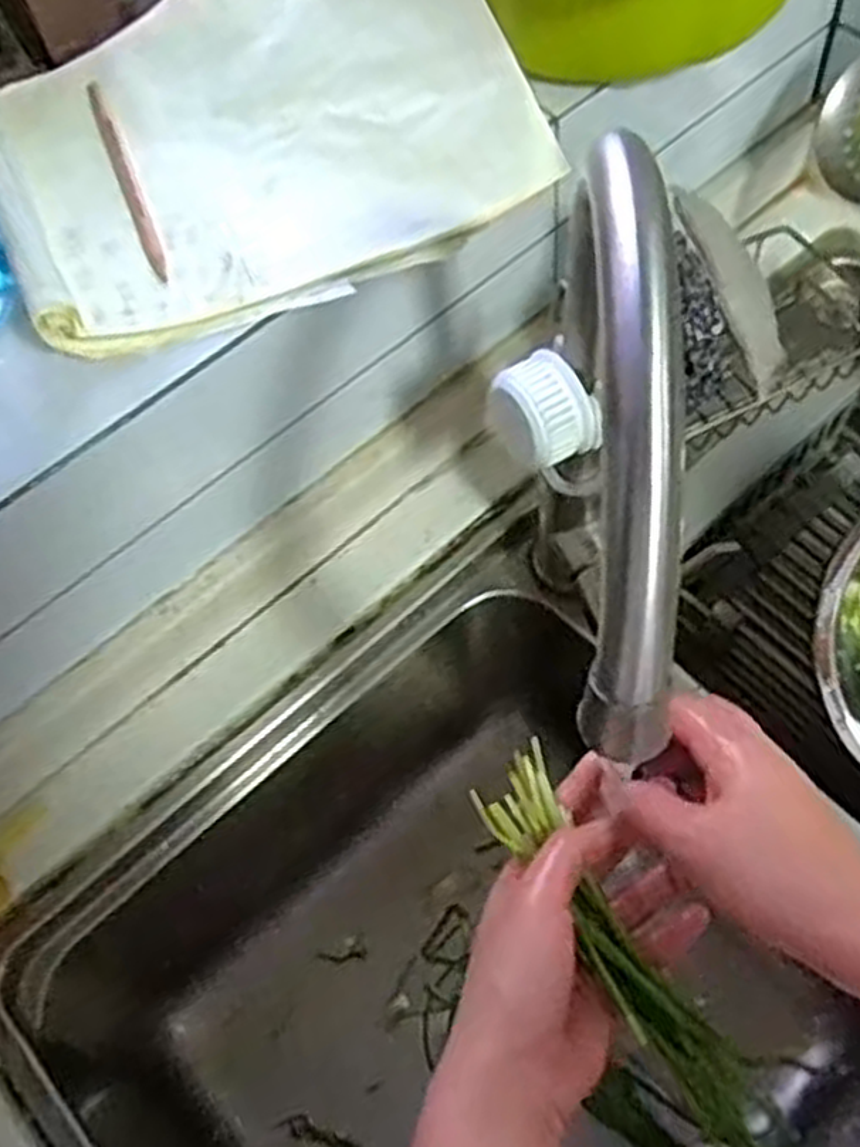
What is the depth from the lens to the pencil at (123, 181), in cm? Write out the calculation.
Edge pixels: (90, 83), (167, 284)
Real size across the view ≈ 11.2 cm
Apparent size = √((167 − 90)² + (284 − 83)²) = 215 px
Focal length ≈ 1040 px
Distance = focal length × real size ÷ apparent size = 1040 × 11.2 ÷ 215 = 54.2 cm
